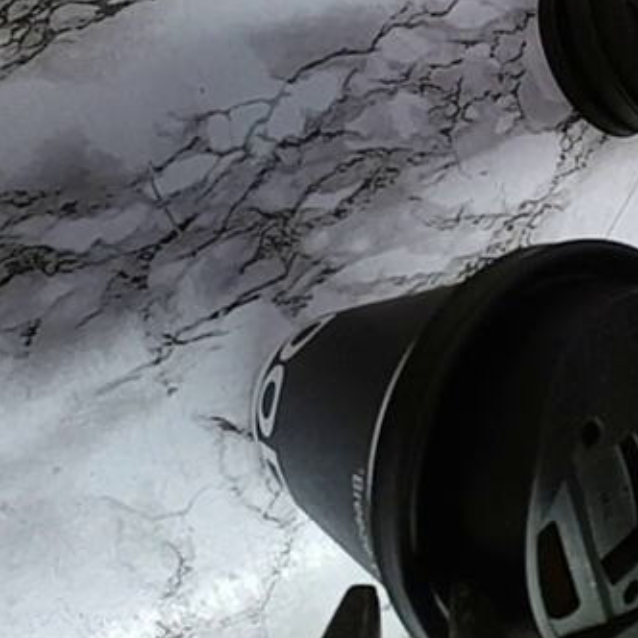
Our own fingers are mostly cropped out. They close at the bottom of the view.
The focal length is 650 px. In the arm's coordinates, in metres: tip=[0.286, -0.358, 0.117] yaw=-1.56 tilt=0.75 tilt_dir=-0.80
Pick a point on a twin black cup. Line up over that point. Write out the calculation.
Twin black cup: at (481, 433)
Going straight down, the gripper lands at: (415, 610)
Error right in the image ≈ 0.009 m
Error up in the image ≈ 0.029 m
Image right, in the arm's axes = (cos(yaw), sin(yaw)) = (cos(-1.56), sin(-1.56)) = (0.011, -1.000)
Image up, in the arm's axes = (-sin(yaw), cos(yaw)) = (1.000, 0.011)
Move = error right × image right + error up × image up = 0.009 × (0.011, -1.000) + 0.029 × (1.000, 0.011) = (0.029, -0.009) m
Goal = tip + move = (0.286, -0.358) + (0.029, -0.009) = (0.315, -0.367) m
Length of the move = √(0.029² + (-0.009)²) = 0.030 m
Lined up before the move (within 0.02 m)? 0.030 ≥ 0.02, so no
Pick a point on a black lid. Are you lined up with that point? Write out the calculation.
Black lid: at (617, 29)
Going straight down, the gripper lands at: (415, 610)
Error right in the image ≈ 0.153 m
Error up in the image ≈ 0.160 m
Image right, in the arm's axes = (cos(yaw), sin(yaw)) = (cos(-1.56), sin(-1.56)) = (0.011, -1.000)
Image up, in the arm's axes = (-sin(yaw), cos(yaw)) = (1.000, 0.011)
Move = error right × image right + error up × image up = 0.153 × (0.011, -1.000) + 0.160 × (1.000, 0.011) = (0.162, -0.151) m
Goal = tip + move = (0.286, -0.358) + (0.162, -0.151) = (0.448, -0.509) m
Length of the move = √(0.162² + (-0.151)²) = 0.221 m
Lined up (within 0.02 m)? 0.221 ≥ 0.02, so no
